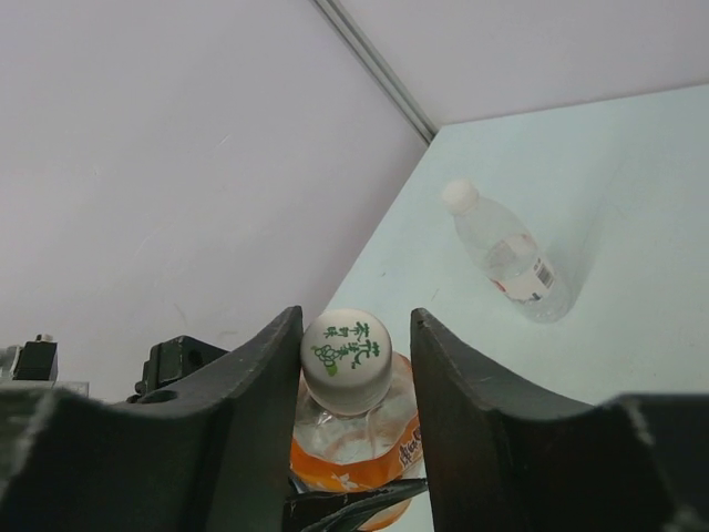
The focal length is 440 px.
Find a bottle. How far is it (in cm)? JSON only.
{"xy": [358, 431], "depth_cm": 15.4}
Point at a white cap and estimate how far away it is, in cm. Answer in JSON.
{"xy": [346, 348], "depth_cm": 13.2}
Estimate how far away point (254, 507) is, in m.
0.087
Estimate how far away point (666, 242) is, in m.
0.478
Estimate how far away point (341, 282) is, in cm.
88.2
